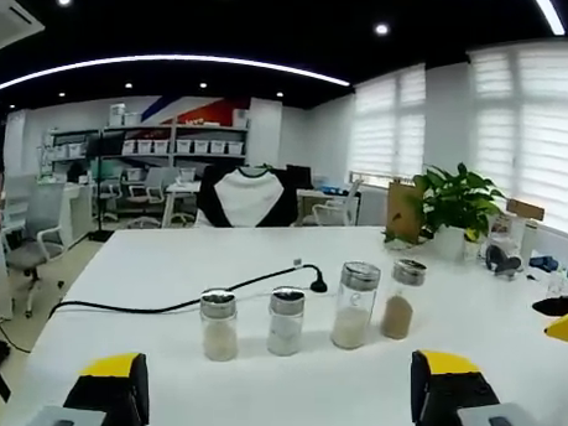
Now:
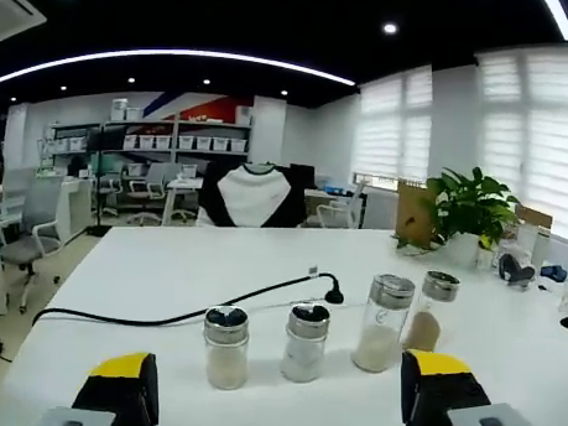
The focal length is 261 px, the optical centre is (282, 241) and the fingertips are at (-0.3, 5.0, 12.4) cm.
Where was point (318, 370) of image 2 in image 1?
[298, 345]
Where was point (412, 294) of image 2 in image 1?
[378, 277]
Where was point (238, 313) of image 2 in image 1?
[228, 294]
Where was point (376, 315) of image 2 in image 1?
[350, 298]
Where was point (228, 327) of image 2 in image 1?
[220, 304]
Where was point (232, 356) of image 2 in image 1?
[224, 331]
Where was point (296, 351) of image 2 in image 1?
[277, 327]
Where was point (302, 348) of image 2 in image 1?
[282, 324]
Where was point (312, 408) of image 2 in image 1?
[292, 376]
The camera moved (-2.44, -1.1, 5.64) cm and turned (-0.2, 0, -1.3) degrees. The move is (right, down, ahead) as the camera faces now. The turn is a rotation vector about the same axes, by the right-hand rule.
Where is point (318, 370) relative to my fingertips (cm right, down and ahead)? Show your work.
In image 1: (298, 345)
Lens distortion: too large to triangulate
Depth ≈ 28.8 cm
Right of the camera ≈ 4.4 cm
Down from the camera ≈ 15.8 cm
Offset = (right, down, depth) - fingertips = (4.4, 15.8, 28.8) - (-0.3, 5.0, 12.4) = (4.7, 10.8, 16.4) cm
Is that point where the fingertips would close? no
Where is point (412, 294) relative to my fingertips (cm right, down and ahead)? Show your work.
In image 1: (378, 277)
Lens distortion: too large to triangulate
Depth ≈ 27.8 cm
Right of the camera ≈ 15.5 cm
Down from the camera ≈ 6.3 cm
Offset = (right, down, depth) - fingertips = (15.5, 6.3, 27.8) - (-0.3, 5.0, 12.4) = (15.8, 1.3, 15.4) cm
Is that point where the fingertips would close? no
